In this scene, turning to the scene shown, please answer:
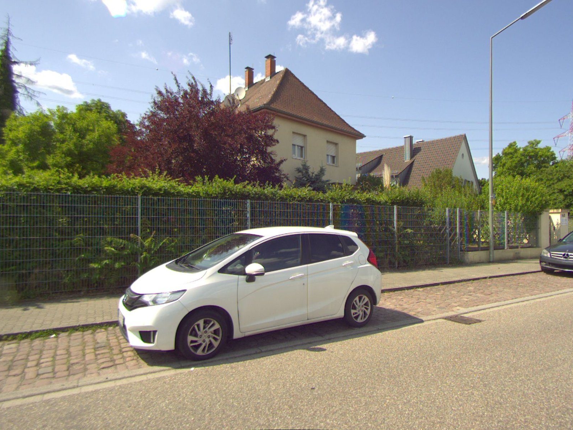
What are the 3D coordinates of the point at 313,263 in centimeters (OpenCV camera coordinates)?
(39, 67, 508)

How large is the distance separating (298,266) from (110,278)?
4.50 meters

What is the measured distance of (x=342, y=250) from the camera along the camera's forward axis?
5528 mm

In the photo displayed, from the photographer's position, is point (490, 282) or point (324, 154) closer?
point (490, 282)

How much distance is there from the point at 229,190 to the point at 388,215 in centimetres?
581

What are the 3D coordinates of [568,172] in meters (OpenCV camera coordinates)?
(18.61, -2.69, 22.92)

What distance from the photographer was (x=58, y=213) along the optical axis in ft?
23.2

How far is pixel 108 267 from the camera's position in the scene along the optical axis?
7359 millimetres

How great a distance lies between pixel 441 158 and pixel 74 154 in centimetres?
2908

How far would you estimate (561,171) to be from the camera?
23.3 meters

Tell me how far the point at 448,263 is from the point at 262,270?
9367 millimetres

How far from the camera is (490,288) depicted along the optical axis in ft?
26.7

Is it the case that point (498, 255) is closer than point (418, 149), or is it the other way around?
point (498, 255)

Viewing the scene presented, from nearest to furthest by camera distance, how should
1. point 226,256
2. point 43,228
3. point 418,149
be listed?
point 226,256 < point 43,228 < point 418,149

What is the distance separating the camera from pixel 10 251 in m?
6.94

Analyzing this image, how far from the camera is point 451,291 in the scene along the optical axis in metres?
7.83

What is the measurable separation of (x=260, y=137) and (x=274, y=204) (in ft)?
16.7

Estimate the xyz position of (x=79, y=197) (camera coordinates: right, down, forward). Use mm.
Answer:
(-4359, -363, 7516)

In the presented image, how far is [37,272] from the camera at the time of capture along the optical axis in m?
6.94

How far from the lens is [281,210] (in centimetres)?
975

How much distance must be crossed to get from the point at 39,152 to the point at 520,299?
21.6 metres

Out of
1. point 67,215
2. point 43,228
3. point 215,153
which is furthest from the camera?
point 215,153
